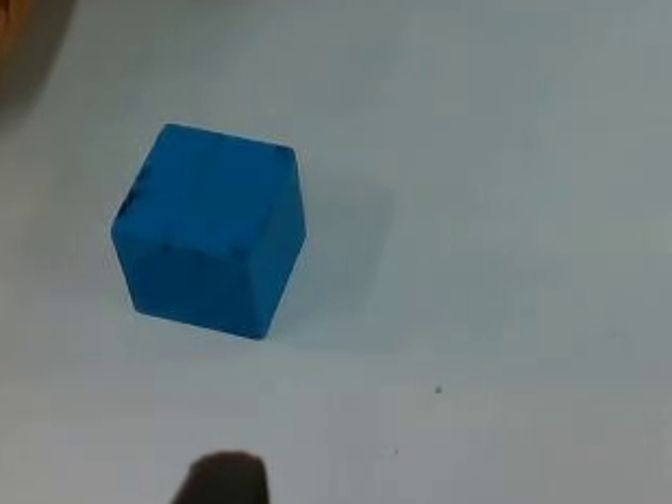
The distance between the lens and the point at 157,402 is 45 cm.
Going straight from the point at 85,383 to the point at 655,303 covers 20 cm.
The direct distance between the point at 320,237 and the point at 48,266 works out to 10 cm.
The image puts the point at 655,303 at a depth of 46 cm.
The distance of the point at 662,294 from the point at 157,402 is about 18 cm.
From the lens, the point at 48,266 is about 49 cm away.
